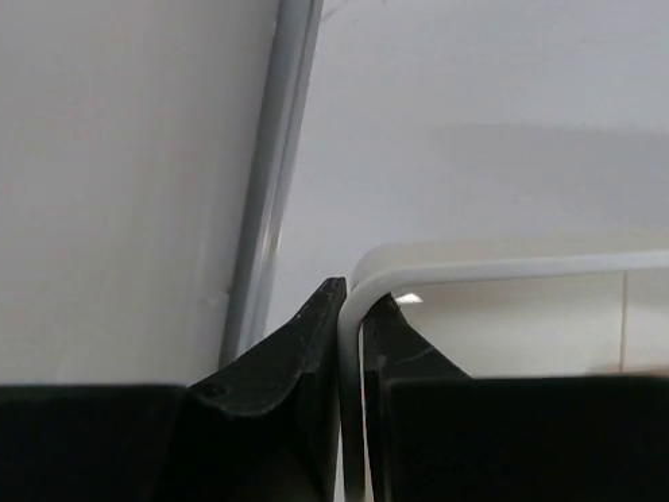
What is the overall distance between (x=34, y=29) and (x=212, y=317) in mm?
272

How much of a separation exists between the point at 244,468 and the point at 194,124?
45.6 cm

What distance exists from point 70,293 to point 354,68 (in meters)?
0.27

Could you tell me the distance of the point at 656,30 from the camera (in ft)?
0.99

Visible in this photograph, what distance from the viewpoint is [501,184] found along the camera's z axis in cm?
33.7

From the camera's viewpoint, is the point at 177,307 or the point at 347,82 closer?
the point at 347,82

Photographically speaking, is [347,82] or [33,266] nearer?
[33,266]

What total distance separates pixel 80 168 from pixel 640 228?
0.37 m

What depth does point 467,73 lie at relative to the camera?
0.36m

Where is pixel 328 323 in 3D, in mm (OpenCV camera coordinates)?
(-1, 15, 110)

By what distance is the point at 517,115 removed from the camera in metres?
0.34

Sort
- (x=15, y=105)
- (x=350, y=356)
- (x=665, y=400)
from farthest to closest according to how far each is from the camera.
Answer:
(x=15, y=105) > (x=350, y=356) > (x=665, y=400)

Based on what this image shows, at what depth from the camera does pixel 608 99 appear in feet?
1.02

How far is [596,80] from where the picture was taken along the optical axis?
31.6cm

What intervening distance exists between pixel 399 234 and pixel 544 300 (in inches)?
7.72

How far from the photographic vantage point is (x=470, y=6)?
0.37 meters

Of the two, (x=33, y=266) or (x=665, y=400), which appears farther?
(x=33, y=266)

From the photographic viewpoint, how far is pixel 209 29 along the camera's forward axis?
1.575ft

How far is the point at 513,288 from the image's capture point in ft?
0.57

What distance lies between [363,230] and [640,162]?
0.19 metres

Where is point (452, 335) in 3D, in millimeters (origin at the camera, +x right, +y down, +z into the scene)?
(40, 29, 178)

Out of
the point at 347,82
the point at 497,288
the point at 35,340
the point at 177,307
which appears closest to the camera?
the point at 497,288

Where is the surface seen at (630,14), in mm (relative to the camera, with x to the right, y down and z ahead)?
(186, -149, 312)
